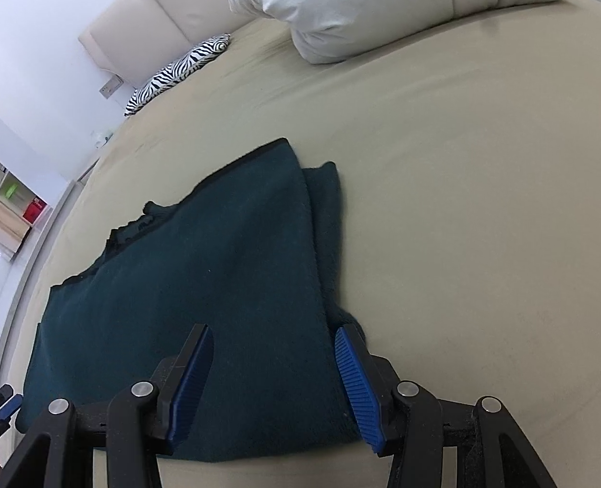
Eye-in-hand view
How far does the camera sit from the surface at column 99, row 127, in cm? Tell me briefly.
=> Maybe 165.8 centimeters.
Straight-line distance, the surface at column 302, row 151 to the surface at column 123, row 102, in cm? Tell me briefly.
=> approx 197.7 centimeters
Please compute the straight-line distance between the surface at column 99, row 127 and the surface at column 215, row 13. Give it in cm. Tell me briefly.
=> They're about 116.0 centimeters apart.
Where along the depth axis is the surface at column 123, row 102, counting from the camera, in cm? Tell me briefly.
=> Approximately 162.2 centimeters.
What's the distance to the surface at column 206, row 148 from the camera position, in cm? Tell me briefly.
=> The camera is 48.7 centimeters from the surface at column 206, row 148.
For this photo, is the surface at column 302, row 151 or the surface at column 124, row 219 closer to the camera? Tell me briefly.
=> Should be the surface at column 302, row 151.
Figure out whether the surface at column 215, row 13 or the surface at column 423, row 372 is nearer the camera. Tell me briefly.
=> The surface at column 423, row 372 sits closer.
